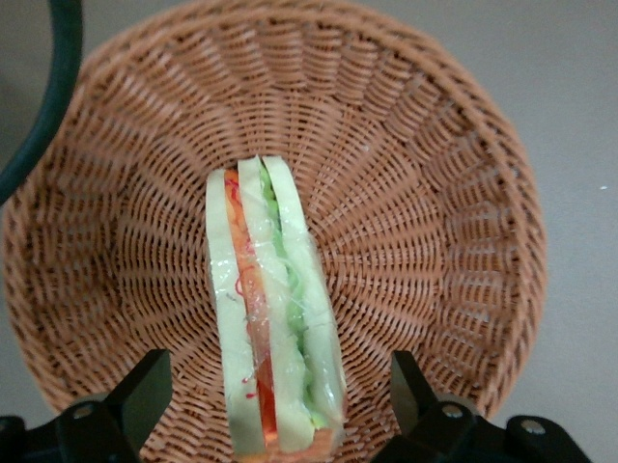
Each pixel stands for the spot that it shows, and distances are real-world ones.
Question: How far are pixel x=539, y=258 and pixel x=396, y=99 from each other? Tell me briefly.
Answer: Best guess: 11.5cm.

Question: What depth would a depth sensor at the camera report for pixel x=247, y=209? Tell me briefly.
Answer: It's about 18.8cm away.

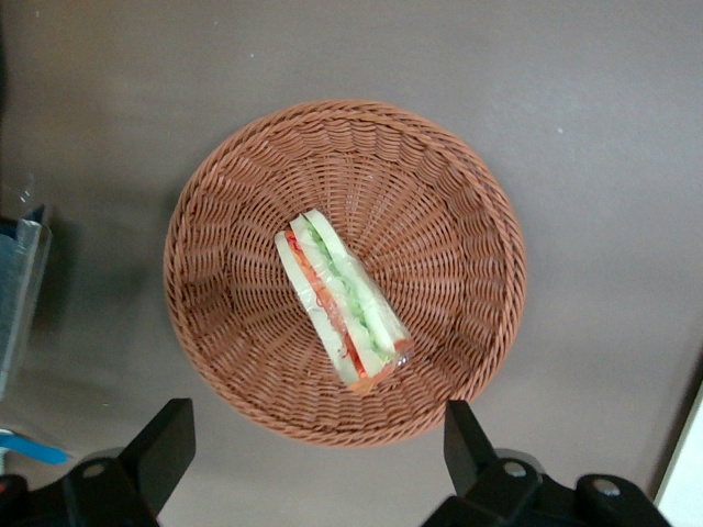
Question: How far are pixel x=118, y=445 and pixel x=447, y=148 from each other? Tell me briefly.
Answer: Best guess: 45.0cm.

Question: What depth would a depth sensor at the camera report for pixel x=136, y=277? Tell me briefly.
Answer: It's about 40.7cm away.

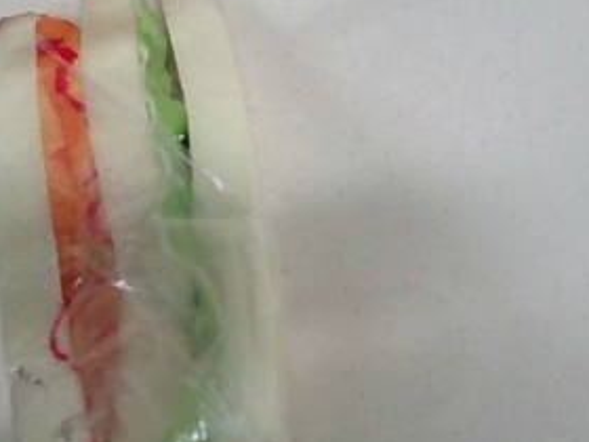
Question: How far are pixel x=518, y=257 and pixel x=64, y=203 from each other? Tell me briefly.
Answer: Best guess: 10.5cm.

Question: What depth would a depth sensor at the camera report for pixel x=564, y=112? Tell me briefly.
Answer: It's about 18.4cm away.

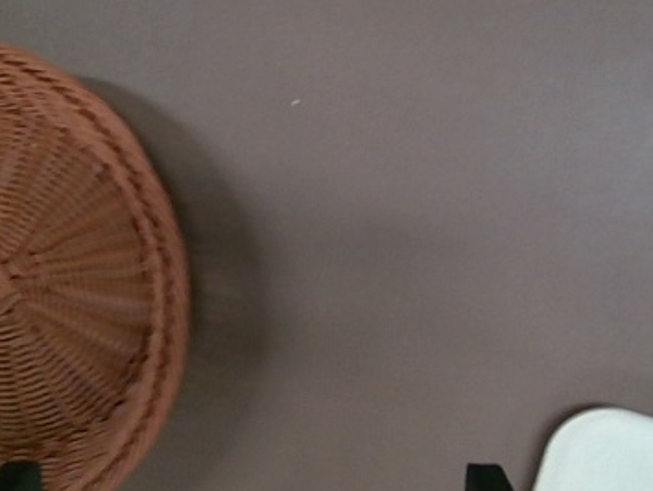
Question: How far are pixel x=604, y=196 and pixel x=178, y=261 from each other? Tell me briefly.
Answer: Best guess: 23.2cm.

Question: What depth would a depth sensor at the camera report for pixel x=611, y=119? Tell me briefly.
Answer: It's about 38.4cm away.

